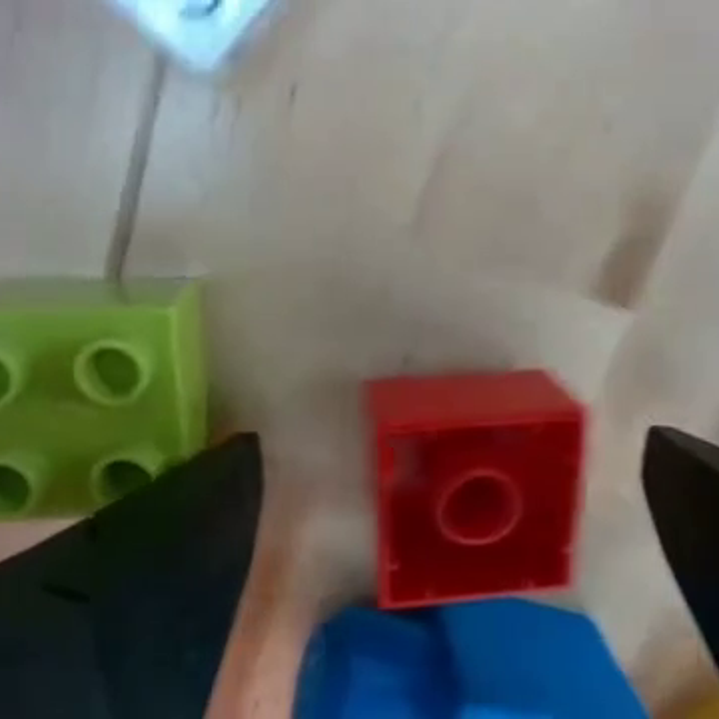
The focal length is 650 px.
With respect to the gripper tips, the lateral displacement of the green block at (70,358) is 5.6 cm left.
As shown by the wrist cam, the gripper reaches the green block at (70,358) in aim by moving up.
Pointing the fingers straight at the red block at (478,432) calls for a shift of 0.1 cm right and 1.0 cm up.
